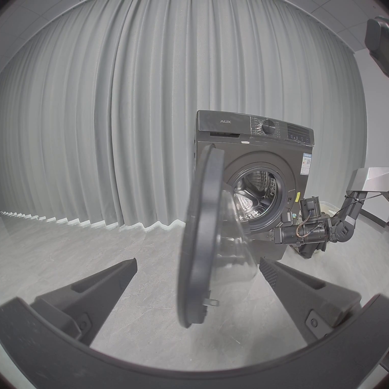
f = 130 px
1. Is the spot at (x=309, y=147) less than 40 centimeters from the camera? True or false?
false
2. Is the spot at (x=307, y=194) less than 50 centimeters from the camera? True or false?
false
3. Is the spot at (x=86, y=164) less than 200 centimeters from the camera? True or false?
true
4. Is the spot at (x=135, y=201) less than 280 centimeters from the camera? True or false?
true
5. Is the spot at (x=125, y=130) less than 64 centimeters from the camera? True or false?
false
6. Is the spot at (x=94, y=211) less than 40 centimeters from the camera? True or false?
false
